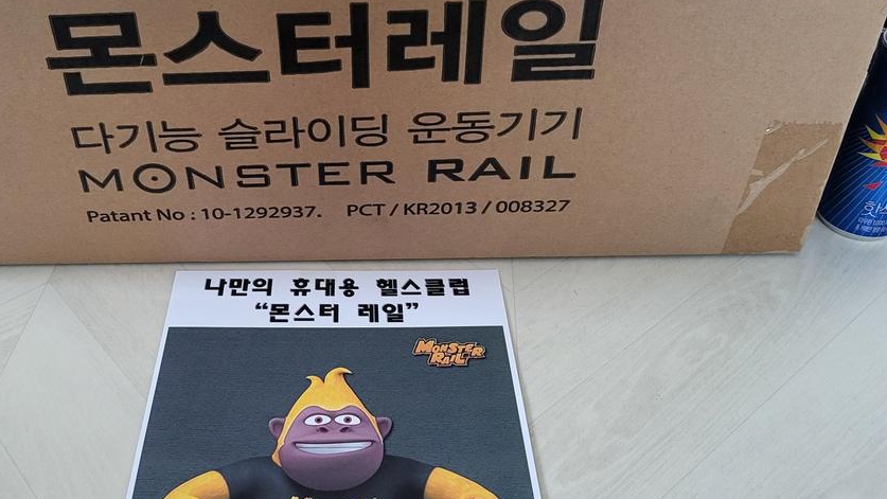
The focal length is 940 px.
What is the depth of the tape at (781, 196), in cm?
58.9
